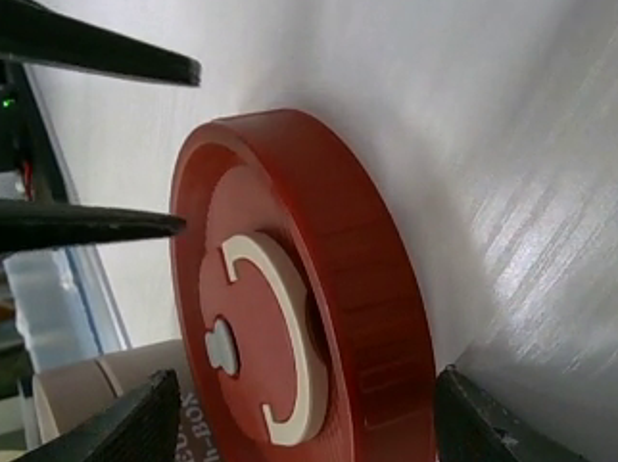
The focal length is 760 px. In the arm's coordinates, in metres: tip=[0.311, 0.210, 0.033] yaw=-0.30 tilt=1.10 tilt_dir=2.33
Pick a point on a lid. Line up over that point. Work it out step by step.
Lid: pixel (356, 438)
Where the gripper would land: (326, 376)
Error right in the image ≈ 0.012 m
Error up in the image ≈ -0.008 m
Image right, in the arm's axes = (cos(yaw), sin(yaw)) = (cos(-0.30), sin(-0.30)) = (0.955, -0.296)
Image up, in the arm's axes = (-sin(yaw), cos(yaw)) = (0.296, 0.955)
Move = error right · image right + error up · image up = 0.012 · (0.955, -0.296) + (-0.008) · (0.296, 0.955) = (0.009, -0.011) m
Goal = tip + move = (0.311, 0.210) + (0.009, -0.011) = (0.320, 0.199) m
Distance to move = √(0.009² + (-0.011)²) = 0.014 m
Lined up to begin with (within 0.02 m)? 0.014 < 0.02, so yes
